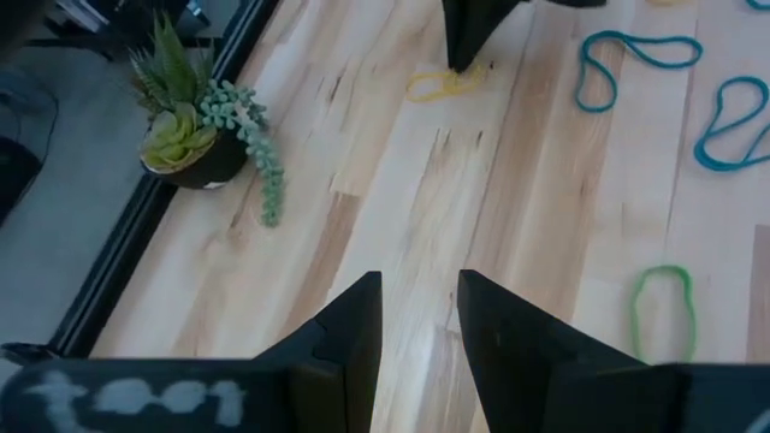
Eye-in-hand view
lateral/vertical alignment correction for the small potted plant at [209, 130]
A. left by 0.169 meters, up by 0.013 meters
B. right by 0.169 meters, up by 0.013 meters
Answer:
A
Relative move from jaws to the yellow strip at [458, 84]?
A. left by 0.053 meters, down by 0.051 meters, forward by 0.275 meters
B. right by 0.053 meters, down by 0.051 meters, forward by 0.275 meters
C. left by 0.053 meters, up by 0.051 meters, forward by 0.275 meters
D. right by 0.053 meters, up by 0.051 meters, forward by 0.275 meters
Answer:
D
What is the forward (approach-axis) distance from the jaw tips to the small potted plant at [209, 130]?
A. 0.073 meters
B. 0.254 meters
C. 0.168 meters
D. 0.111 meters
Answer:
B
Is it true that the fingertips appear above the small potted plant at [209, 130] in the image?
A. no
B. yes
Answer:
A
